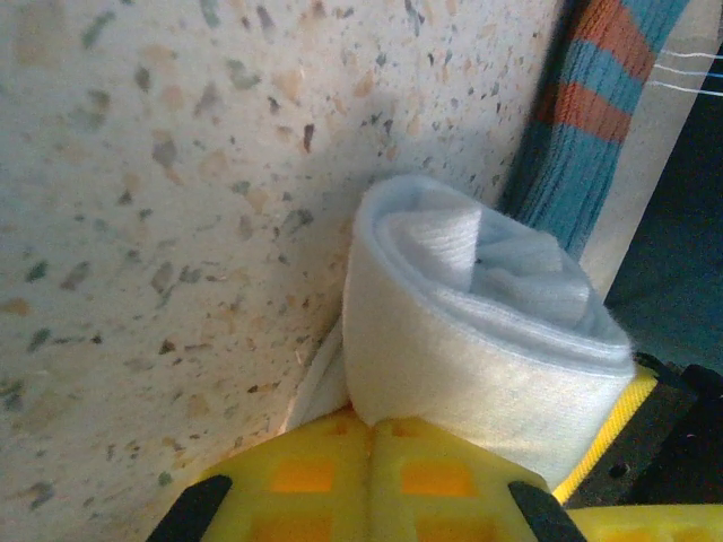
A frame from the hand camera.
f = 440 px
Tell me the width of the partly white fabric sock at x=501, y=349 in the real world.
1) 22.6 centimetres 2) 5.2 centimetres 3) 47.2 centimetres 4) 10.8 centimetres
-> 2)
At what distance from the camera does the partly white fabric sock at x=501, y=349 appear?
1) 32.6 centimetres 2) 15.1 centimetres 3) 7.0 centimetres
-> 3)
